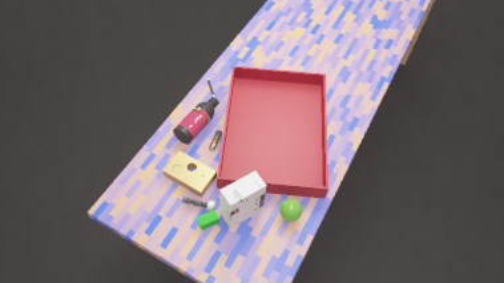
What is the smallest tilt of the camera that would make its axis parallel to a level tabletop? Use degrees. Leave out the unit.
56
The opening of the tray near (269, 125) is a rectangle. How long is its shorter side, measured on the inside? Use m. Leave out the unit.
0.27
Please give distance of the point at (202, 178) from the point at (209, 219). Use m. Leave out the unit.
0.12
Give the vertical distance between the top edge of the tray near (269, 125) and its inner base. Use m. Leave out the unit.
0.05
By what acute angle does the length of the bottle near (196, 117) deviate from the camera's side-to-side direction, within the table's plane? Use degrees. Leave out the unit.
57
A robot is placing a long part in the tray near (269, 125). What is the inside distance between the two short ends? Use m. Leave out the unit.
0.38
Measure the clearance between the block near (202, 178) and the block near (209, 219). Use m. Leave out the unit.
0.06
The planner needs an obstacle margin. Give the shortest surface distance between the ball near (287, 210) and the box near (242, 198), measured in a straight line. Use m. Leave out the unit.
0.04
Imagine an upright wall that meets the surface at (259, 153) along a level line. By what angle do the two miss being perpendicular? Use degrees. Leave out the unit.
0
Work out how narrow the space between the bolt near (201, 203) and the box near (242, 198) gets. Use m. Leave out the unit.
0.02
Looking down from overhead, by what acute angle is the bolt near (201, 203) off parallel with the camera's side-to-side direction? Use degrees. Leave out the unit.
12
